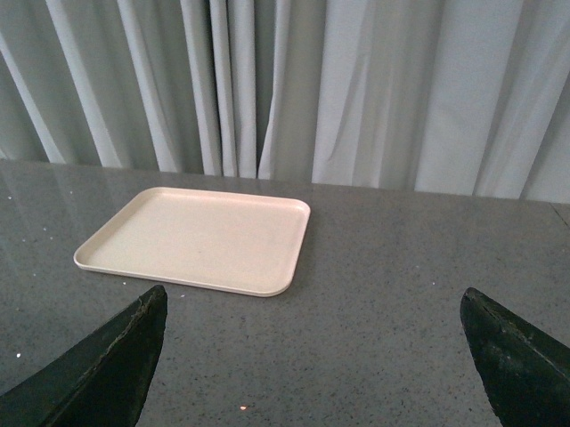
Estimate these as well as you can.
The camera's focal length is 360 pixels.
Estimate the real-world distance between the point at (146, 239) and the plate at (200, 237). Answer in a sentence. Answer: They're about 81 mm apart.
Estimate the real-world distance between the point at (240, 354) and the point at (101, 337). Answer in a sentence. Answer: They're about 313 mm apart.
Estimate the real-world distance between the point at (250, 250) and the point at (120, 80). Answer in a sentence. Answer: They're about 447 mm apart.
Estimate the real-world distance between the point at (283, 253) and the point at (214, 279). Answer in a sentence. Answer: They're about 105 mm apart.
Camera distance of the point at (214, 279)? Tell me briefly. Answer: Depth: 458 mm.
Which lies at a shorter distance from the camera: the point at (120, 80) or the plate at (200, 237)? Tell me briefly. Answer: Should be the plate at (200, 237).
I want to know how far the point at (283, 253) is from the camera. Answer in a sentence. Answer: That's 505 mm.
